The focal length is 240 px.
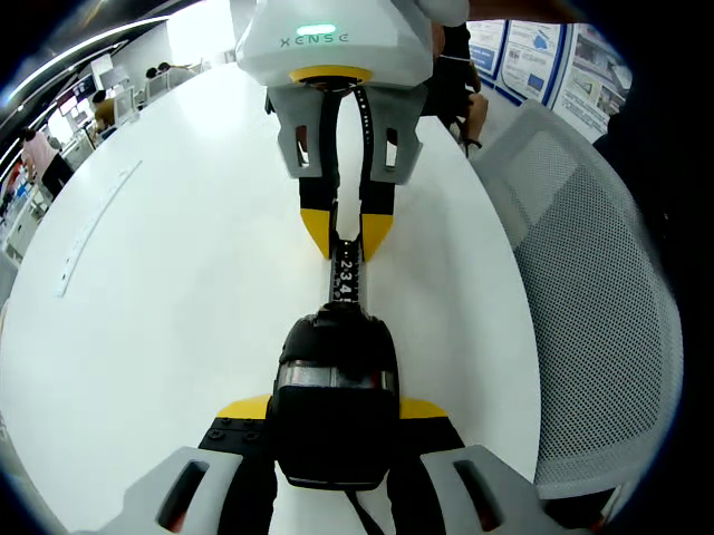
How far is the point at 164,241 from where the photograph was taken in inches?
7.88

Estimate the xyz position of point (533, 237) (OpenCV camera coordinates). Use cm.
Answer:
(23.6, -5.4, 22.3)

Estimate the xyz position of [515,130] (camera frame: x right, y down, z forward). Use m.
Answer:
(0.237, -0.209, 0.213)

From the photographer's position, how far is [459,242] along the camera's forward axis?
0.211 m

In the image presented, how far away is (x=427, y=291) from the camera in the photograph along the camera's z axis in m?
0.184

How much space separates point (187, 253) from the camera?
193 millimetres

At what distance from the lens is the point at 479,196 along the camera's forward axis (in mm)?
250

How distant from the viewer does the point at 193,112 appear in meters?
0.408

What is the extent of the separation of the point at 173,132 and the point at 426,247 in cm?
57.0

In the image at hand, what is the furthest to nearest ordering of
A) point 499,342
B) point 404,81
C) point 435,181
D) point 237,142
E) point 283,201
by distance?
1. point 237,142
2. point 435,181
3. point 283,201
4. point 499,342
5. point 404,81

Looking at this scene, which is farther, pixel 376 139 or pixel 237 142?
pixel 237 142

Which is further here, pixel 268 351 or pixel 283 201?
pixel 283 201

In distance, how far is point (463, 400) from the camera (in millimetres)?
143

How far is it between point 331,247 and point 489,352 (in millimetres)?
153

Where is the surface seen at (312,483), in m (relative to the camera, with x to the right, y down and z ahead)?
(-0.012, 0.078, 0.067)

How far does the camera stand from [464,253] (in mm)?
205

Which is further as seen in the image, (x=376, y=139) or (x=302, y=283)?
(x=302, y=283)

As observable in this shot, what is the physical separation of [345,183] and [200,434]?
27.0 cm

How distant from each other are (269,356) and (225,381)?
0.039 meters

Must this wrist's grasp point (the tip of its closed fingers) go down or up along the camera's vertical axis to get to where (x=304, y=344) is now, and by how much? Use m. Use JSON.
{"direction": "up", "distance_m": 0.037}

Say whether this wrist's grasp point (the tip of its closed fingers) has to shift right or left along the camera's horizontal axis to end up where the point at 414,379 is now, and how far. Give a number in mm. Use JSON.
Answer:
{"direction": "right", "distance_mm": 45}

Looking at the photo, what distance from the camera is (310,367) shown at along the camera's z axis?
0.073 metres

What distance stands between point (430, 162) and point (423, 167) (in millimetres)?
22

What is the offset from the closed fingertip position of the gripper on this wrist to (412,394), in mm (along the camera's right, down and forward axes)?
(43, 19, 31)

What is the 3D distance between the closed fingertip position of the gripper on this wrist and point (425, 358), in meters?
0.070

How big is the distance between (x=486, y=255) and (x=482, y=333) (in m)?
0.083

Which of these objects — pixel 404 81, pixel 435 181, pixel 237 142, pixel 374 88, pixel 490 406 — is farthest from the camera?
pixel 237 142
